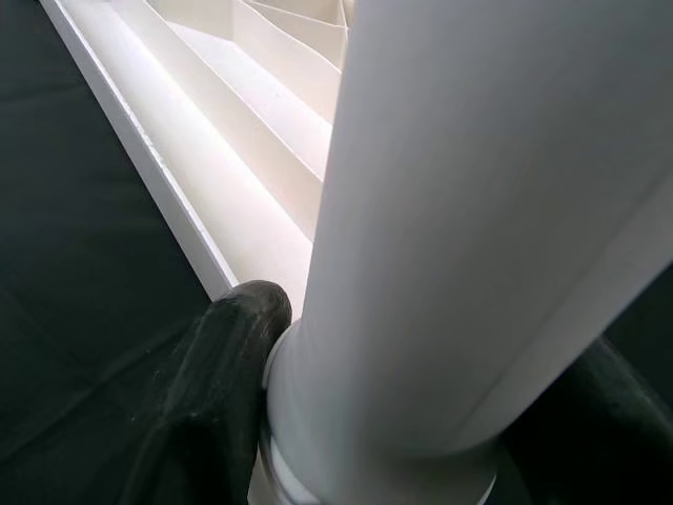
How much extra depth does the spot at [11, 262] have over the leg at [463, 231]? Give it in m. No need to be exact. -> 0.13 m.
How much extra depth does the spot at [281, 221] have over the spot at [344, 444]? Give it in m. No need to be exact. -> 0.16 m.
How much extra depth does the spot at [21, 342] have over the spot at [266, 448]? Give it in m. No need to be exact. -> 0.09 m.
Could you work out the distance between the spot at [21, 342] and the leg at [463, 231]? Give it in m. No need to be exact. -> 0.18 m.
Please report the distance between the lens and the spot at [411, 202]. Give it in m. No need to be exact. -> 0.05 m.
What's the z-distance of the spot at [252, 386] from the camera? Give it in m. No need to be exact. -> 0.07 m.
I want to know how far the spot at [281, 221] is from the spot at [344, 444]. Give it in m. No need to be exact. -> 0.16 m.
